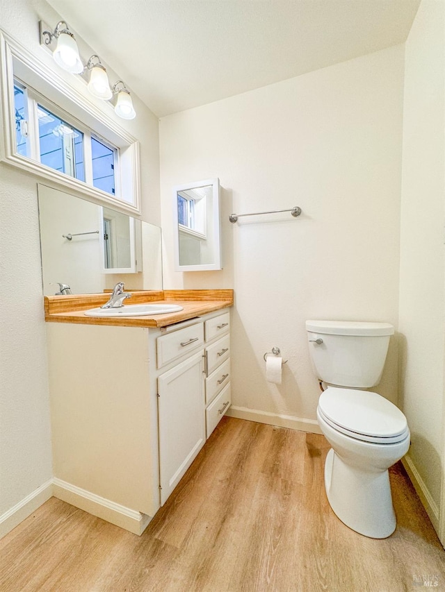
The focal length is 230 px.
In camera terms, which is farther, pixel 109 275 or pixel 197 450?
pixel 109 275

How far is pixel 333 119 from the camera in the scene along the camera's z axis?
144 centimetres

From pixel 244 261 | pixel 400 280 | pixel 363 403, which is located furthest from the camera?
pixel 244 261

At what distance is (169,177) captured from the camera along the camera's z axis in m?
1.88

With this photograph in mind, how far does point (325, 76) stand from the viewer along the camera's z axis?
145 centimetres

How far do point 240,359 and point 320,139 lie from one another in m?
1.55

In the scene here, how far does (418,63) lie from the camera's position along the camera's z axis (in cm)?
116

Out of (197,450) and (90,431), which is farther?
(197,450)

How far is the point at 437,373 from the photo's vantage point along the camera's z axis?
970mm

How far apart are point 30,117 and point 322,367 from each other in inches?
78.2

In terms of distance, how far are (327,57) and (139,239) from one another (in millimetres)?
1612

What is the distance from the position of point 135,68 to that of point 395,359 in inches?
93.3

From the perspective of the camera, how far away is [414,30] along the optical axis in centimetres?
119

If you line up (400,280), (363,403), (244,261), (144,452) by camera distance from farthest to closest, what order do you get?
(244,261) > (400,280) > (363,403) > (144,452)

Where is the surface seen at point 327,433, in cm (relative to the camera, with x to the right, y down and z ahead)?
(44, 57, 98)

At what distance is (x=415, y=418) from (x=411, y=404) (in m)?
0.08

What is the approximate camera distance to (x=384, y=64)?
1.33 metres

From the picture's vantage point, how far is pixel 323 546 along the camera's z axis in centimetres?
89

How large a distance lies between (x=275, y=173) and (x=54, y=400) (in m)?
1.82

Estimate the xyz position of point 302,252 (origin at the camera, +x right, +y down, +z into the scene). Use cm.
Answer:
(53, -29, 154)

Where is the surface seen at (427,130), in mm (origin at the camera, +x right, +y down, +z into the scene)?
(930, -752, 1062)

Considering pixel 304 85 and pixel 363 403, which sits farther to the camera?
pixel 304 85

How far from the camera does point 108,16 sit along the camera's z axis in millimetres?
1163
